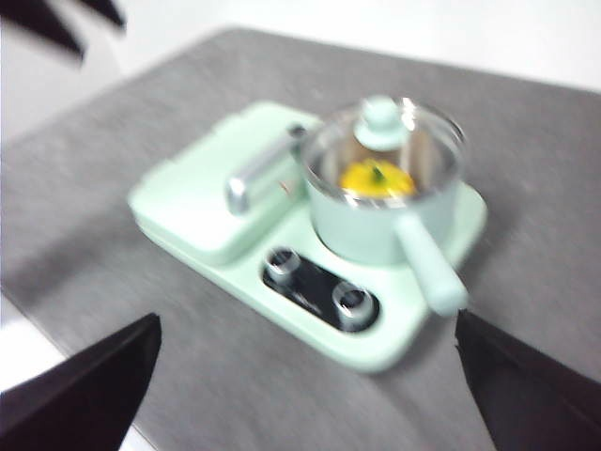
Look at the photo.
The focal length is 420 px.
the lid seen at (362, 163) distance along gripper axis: 35.3 centimetres
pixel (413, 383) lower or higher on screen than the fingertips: lower
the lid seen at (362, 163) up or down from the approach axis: down
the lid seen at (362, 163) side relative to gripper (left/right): right
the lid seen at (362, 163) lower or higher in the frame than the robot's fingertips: higher
